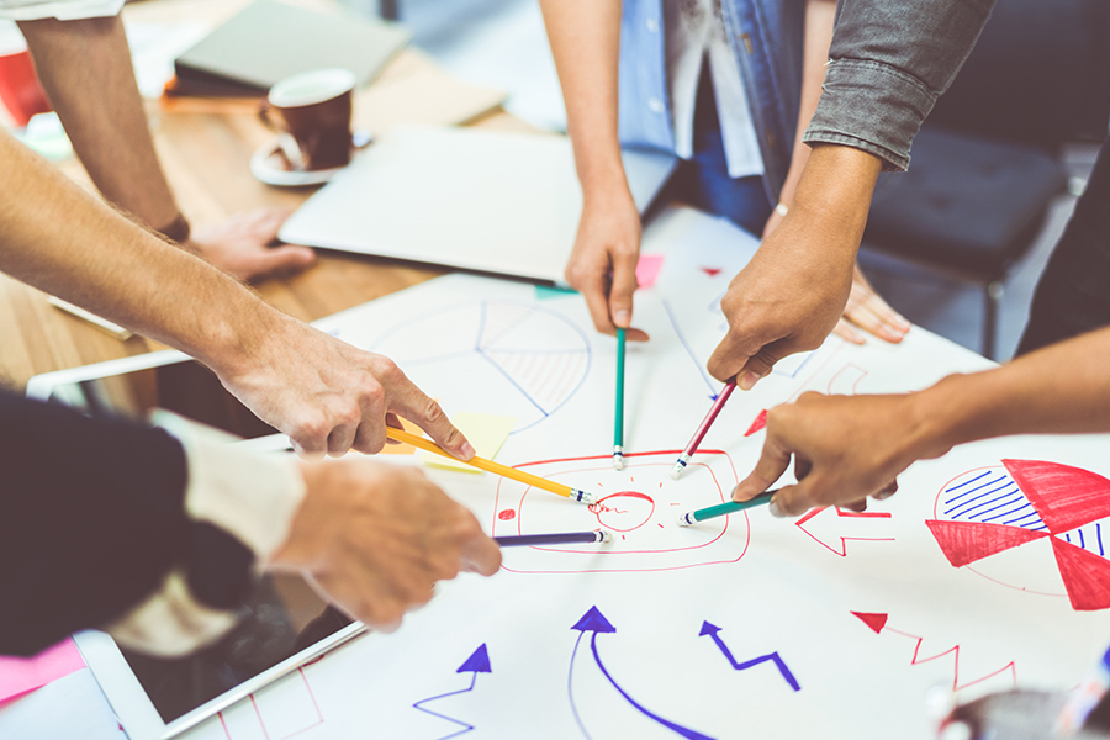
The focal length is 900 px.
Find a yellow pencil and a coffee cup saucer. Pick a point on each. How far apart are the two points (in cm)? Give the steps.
Yellow pencil: at (492, 466), depth ≈ 65.2 cm
Coffee cup saucer: at (291, 176), depth ≈ 98.7 cm
Difference across the image ≈ 37.4 cm
Depth difference = 98.7 - 65.2 = 33.5 cm
Total distance = √(difference across the image² + depth difference²) = √(37.4² + 33.5²) = 50.2 cm
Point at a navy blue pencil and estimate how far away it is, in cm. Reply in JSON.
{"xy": [554, 538], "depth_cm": 59.3}
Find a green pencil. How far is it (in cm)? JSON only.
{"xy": [619, 406], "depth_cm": 69.5}
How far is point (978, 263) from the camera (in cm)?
112.8
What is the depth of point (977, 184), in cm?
119.7
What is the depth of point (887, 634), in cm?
55.1
